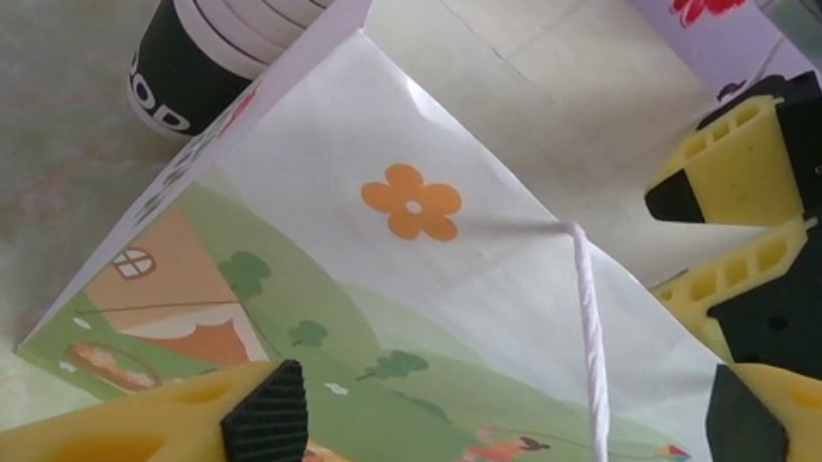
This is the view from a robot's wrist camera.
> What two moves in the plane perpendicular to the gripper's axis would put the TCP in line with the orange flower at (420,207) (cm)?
Left 2.1 centimeters; down 2.1 centimeters.
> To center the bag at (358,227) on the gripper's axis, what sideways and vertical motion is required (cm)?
Left 3.9 centimeters; down 3.2 centimeters.
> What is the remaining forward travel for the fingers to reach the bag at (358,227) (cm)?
7.2 centimeters.
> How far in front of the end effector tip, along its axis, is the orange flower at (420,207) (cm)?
6.6 centimeters.
